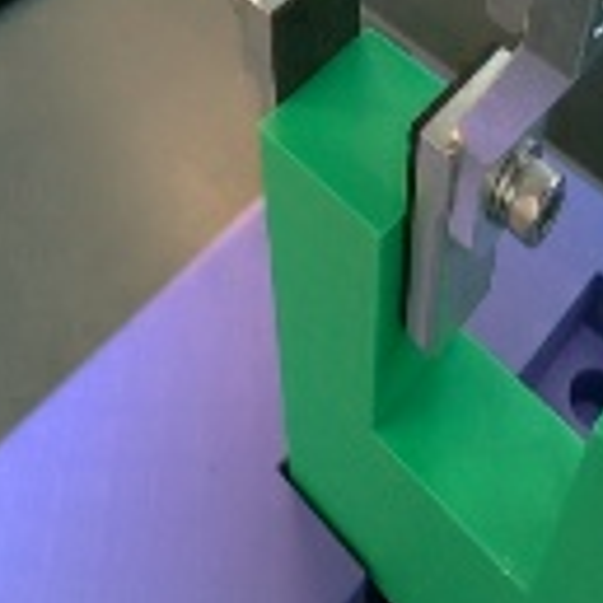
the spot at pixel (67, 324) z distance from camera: 301 mm.
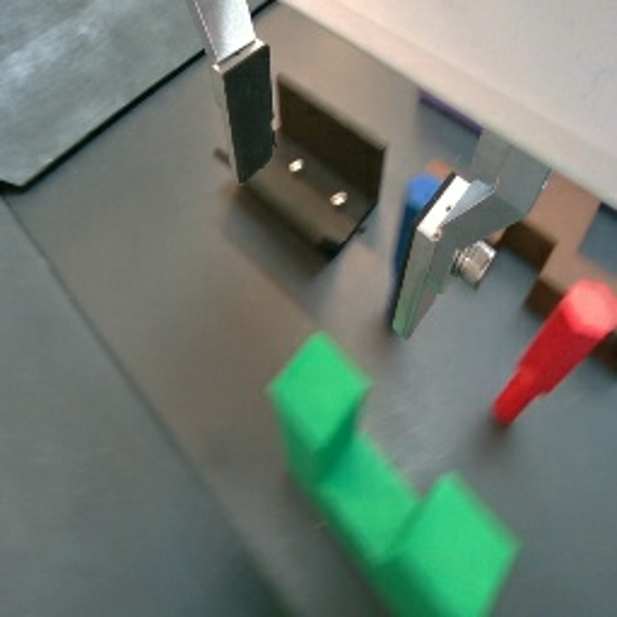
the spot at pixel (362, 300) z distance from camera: 300 mm.
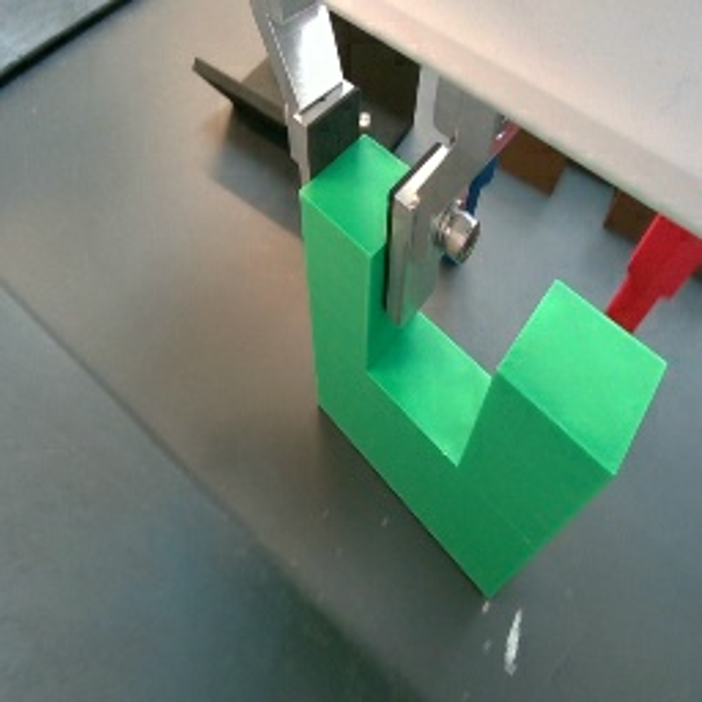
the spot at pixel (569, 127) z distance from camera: 67 mm.
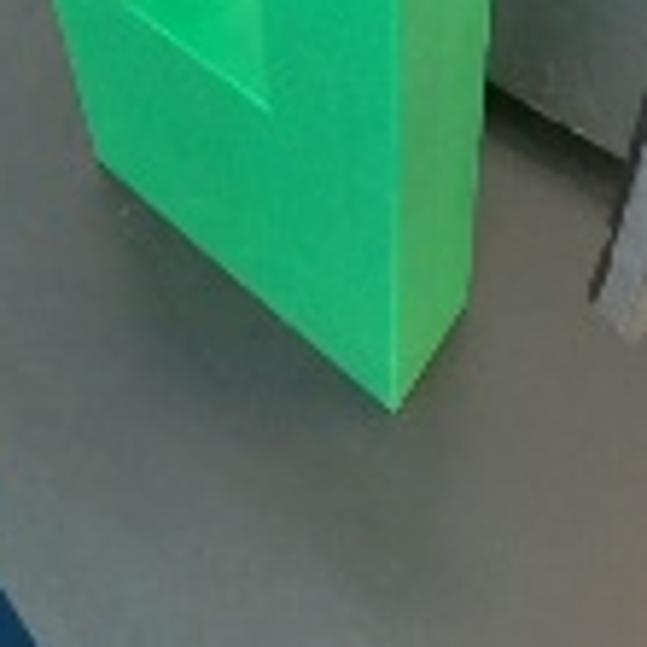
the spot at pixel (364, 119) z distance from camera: 156 mm.
